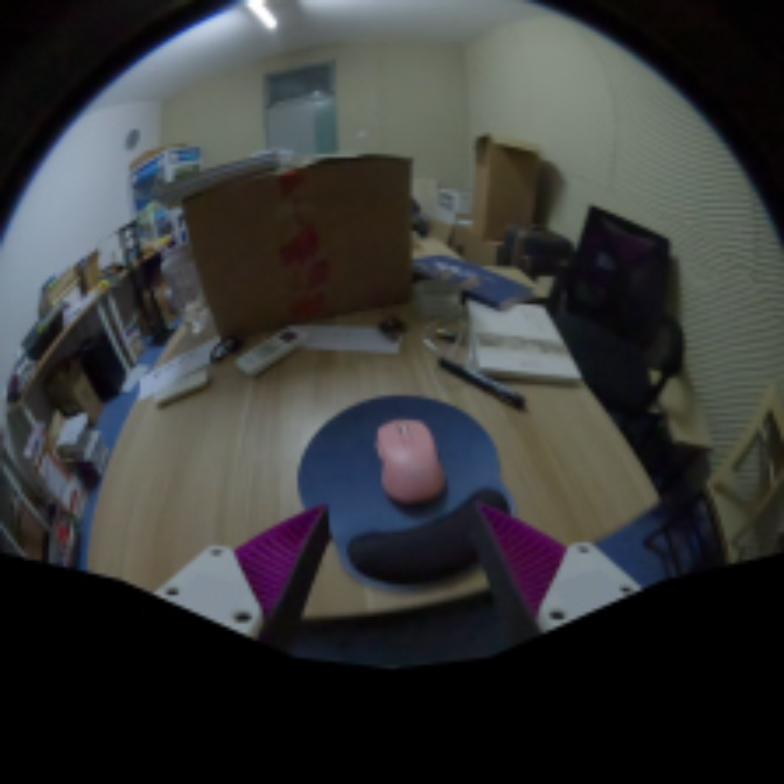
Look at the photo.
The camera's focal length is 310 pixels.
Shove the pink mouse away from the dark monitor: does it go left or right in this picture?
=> left
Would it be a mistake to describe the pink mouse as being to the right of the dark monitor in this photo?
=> yes
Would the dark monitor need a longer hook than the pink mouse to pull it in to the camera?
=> yes
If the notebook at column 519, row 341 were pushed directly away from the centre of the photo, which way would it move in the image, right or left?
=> right
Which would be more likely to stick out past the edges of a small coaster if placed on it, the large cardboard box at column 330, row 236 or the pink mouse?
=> the large cardboard box
